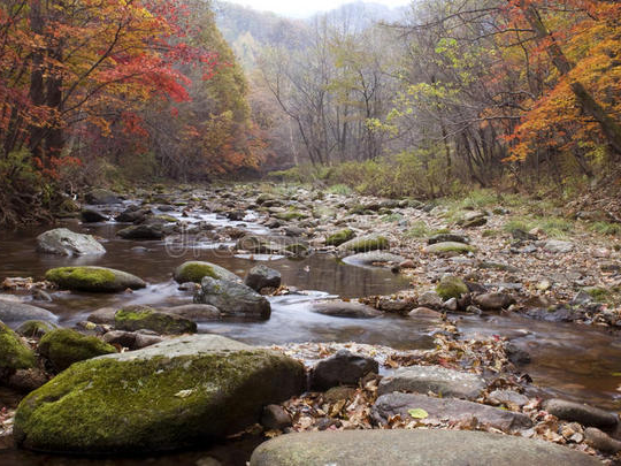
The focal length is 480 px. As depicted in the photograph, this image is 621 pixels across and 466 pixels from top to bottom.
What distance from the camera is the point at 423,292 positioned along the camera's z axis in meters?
6.50

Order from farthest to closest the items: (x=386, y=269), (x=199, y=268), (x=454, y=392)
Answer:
(x=386, y=269) > (x=199, y=268) > (x=454, y=392)

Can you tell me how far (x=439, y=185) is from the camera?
18093 millimetres

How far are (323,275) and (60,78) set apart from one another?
899 cm

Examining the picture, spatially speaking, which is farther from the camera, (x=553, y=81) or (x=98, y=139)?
(x=98, y=139)

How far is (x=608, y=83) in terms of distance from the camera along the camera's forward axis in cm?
1004

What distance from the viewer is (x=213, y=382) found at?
9.62ft

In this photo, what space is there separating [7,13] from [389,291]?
10.7 meters

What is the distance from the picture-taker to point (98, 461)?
2618 mm

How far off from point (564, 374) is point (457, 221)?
8910mm

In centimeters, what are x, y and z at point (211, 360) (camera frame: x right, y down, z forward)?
(-63, 81, 306)

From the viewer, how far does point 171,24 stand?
1282 centimetres

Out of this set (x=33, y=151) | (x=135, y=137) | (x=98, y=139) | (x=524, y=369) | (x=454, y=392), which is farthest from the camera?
(x=135, y=137)

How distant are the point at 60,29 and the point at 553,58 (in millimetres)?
10244

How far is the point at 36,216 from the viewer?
12.4m

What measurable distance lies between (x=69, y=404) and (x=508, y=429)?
2563mm

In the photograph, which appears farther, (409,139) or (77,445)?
(409,139)

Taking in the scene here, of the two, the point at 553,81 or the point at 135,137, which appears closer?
the point at 553,81

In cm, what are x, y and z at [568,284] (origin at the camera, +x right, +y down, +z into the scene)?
(354, 71, 670)

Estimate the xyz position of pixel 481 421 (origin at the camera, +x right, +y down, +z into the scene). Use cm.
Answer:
(102, 113, 290)

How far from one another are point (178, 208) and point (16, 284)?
40.1 ft

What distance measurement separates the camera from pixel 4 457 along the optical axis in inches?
101

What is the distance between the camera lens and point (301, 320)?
552 cm
